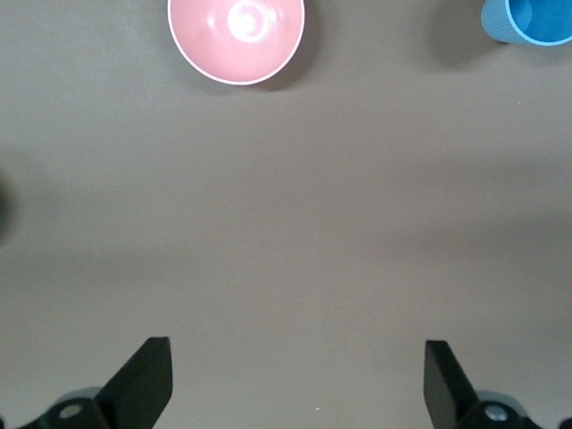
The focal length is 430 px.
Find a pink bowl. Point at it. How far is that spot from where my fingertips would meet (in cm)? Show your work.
Where the fingertips would meet: pixel (302, 349), depth: about 16.4 cm
Pink bowl: pixel (234, 2), depth: about 46.0 cm
Ahead = object depth - fingertip depth = 46.0 - 16.4 = 29.6 cm
Right of the fingertips: about -9.2 cm
Down from the fingertips: about -26.4 cm
Distance = sqrt(ahead^2 + right^2 + down^2) = sqrt(29.6^2 + (-9.2)^2 + (-26.4)^2) = 40.7 cm
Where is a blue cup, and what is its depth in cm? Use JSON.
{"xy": [545, 2], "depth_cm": 44.1}
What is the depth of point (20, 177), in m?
0.520
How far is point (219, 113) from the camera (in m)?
0.500
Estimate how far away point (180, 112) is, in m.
0.500
